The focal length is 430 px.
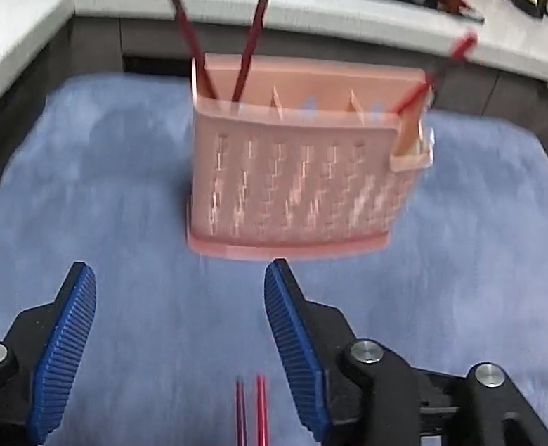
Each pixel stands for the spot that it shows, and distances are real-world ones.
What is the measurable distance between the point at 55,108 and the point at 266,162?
0.310 metres

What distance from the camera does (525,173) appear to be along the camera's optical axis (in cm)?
51.9

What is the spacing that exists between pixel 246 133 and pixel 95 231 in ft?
0.568

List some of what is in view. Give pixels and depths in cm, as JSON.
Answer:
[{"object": "pink slotted utensil basket", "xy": [294, 164], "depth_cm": 29.4}, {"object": "blue mat", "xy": [107, 193], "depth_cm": 38.3}]

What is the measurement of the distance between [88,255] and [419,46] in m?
0.630

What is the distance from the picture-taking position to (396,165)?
312 mm

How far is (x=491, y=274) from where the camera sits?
1.306 ft

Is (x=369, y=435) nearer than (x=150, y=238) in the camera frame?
Yes

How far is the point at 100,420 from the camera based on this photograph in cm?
25.6

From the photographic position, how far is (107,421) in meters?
0.257

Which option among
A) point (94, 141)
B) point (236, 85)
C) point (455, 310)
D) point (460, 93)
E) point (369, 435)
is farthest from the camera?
point (460, 93)

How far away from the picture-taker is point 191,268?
0.350 metres

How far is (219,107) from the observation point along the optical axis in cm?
25.8

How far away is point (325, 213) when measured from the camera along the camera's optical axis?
34.2 cm

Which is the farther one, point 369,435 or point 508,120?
point 508,120

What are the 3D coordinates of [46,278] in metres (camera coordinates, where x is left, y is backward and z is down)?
(0.181, -0.314, 0.050)

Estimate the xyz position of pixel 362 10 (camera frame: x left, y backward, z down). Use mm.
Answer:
(-164, -660, -346)

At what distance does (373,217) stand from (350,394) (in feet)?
0.958
